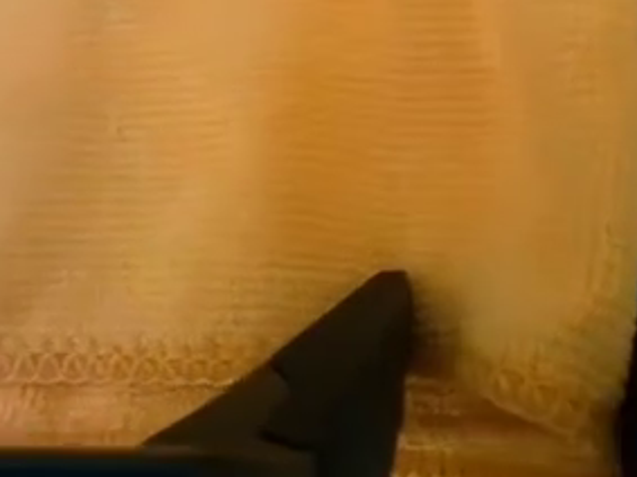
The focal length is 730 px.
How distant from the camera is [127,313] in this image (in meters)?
0.11

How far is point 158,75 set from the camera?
11.3cm

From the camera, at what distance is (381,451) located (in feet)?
0.30

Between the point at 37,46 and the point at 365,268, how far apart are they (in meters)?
0.06

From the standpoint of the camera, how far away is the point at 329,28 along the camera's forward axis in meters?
0.11

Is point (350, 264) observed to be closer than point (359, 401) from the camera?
No

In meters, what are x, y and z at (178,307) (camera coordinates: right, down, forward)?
(-0.019, 0.009, 0.105)

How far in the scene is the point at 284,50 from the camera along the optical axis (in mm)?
108

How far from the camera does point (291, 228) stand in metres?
0.10

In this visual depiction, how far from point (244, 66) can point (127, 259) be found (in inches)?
1.28

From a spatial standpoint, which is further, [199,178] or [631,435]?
[199,178]

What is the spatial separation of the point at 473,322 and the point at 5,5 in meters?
0.09

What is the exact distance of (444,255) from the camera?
9.7 centimetres

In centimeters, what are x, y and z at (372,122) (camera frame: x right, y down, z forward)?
(0.8, -1.6, 10.3)

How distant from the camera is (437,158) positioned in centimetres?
9.9

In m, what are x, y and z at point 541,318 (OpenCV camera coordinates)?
(0.027, 0.010, 0.085)

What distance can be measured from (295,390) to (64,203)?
0.06 m

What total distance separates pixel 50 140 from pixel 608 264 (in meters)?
0.08

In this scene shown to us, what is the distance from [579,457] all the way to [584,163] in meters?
0.04

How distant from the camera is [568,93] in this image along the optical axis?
0.09 meters

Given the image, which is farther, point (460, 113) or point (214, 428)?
point (460, 113)
